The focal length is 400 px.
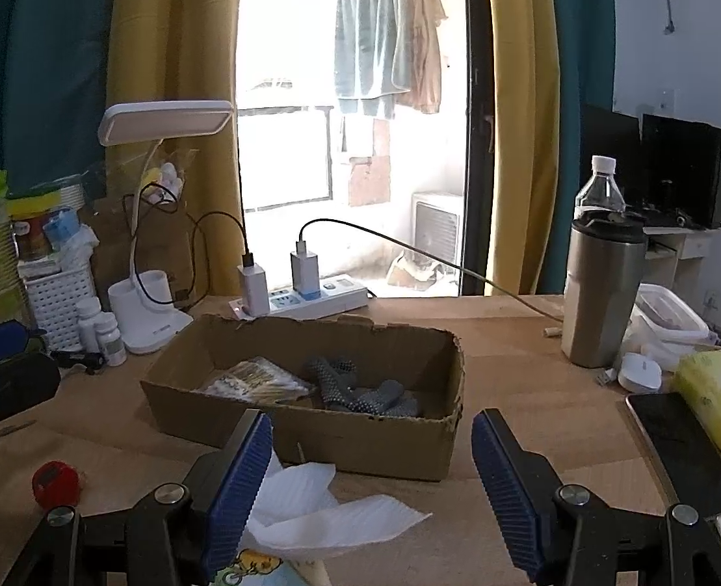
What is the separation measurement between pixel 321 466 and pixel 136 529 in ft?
0.69

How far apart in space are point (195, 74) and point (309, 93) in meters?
1.36

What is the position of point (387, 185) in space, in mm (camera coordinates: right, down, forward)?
(135, -555, 2007)

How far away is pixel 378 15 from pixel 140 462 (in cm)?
185.6

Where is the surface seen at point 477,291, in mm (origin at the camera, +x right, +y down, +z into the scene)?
(433, -7, 1443)

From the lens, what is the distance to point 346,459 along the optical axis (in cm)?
28.1

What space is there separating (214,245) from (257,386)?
1.347ft

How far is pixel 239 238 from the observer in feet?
2.27

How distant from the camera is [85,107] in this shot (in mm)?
557

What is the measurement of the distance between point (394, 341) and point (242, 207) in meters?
0.44

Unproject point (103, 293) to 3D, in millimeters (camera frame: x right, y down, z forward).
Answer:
(-383, -4, 510)

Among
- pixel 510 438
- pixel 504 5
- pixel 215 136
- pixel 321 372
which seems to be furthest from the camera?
pixel 504 5

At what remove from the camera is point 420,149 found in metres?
1.82

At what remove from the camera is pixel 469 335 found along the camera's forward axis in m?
0.49

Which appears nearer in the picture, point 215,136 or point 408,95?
point 215,136

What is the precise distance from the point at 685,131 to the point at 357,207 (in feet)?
5.59

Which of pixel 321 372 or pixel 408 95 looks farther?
pixel 408 95

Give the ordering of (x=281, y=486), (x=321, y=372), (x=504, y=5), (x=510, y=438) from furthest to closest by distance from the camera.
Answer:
(x=504, y=5) → (x=321, y=372) → (x=281, y=486) → (x=510, y=438)

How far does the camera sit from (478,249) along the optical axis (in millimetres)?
1374

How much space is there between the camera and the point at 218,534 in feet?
0.23

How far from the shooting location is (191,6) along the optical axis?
0.51m

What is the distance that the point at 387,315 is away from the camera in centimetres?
55.1
